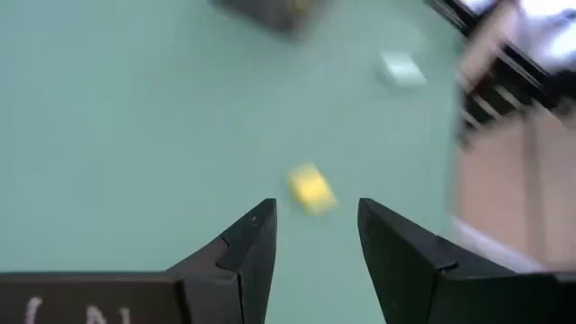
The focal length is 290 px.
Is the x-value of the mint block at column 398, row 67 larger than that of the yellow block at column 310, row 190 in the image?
yes
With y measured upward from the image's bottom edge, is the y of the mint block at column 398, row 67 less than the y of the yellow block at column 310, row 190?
no
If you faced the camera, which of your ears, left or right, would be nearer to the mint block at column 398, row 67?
left
